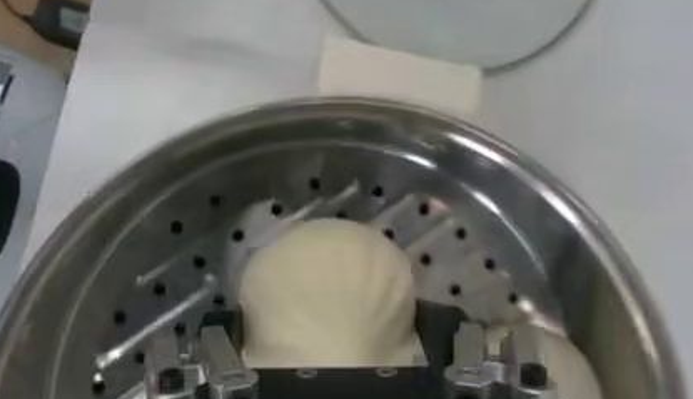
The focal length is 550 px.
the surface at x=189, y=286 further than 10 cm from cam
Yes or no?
Yes

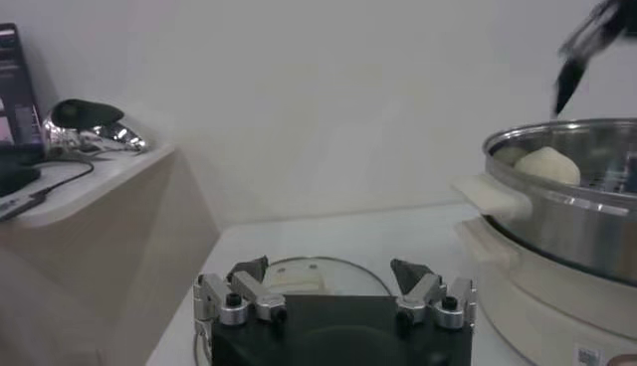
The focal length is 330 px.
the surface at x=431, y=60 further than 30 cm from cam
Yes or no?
Yes

